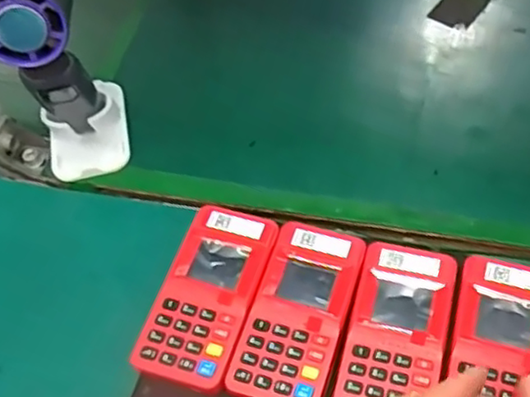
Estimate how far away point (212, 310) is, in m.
0.42
